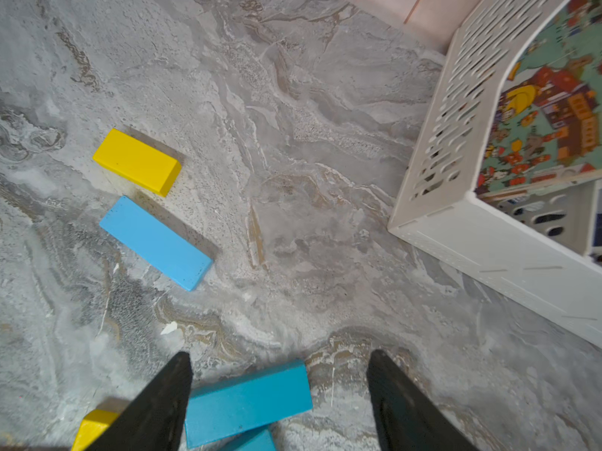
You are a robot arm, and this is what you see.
Operator: Estimate the straight-line distance from the gripper tips to the blue bar @ (134, 227). Use cm.
Robot: 16.1 centimetres.
Operator: lateral offset of the teal block @ (234, 406) from the gripper fingers (cm)?
Robot: Left 3.4 centimetres.
Operator: What vertical offset, in the gripper frame, lies between the teal block @ (234, 406) and the gripper's approach axis (cm)?
Robot: Down 10.2 centimetres.
Operator: would 6 centimetres of forward travel leave the gripper short of the long yellow block @ (124, 155)
Write 1 for yes and 0 for no.
Robot: 1
Operator: if the hand moves 2 centimetres straight ahead, does it still fall short of the teal block @ (234, 406)
Write 1 for yes and 0 for no.
Robot: 1
Operator: Would the gripper have to move left or right to meet the long yellow block @ (124, 155)?
Robot: Left.
Operator: vertical distance from gripper axis to the long yellow block @ (124, 155) (end-effector frame) (cm)?
Robot: Up 4.0 centimetres.
